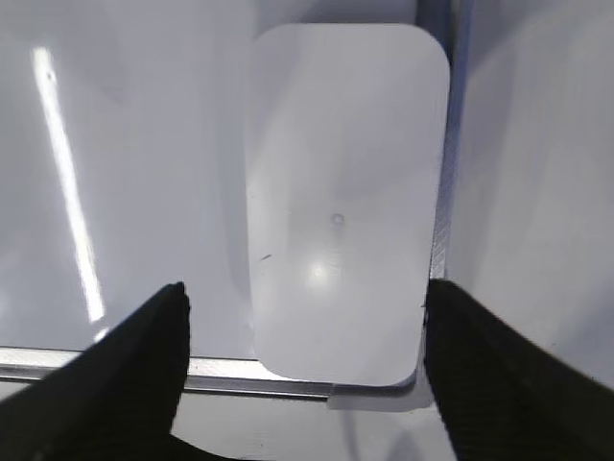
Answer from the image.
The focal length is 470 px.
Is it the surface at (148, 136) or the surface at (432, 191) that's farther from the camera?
surface at (148, 136)

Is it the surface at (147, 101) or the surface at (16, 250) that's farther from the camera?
surface at (16, 250)

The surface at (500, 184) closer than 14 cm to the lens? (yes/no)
no

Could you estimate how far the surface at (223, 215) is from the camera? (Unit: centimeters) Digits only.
19.2

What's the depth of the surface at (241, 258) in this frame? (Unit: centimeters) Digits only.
19.9

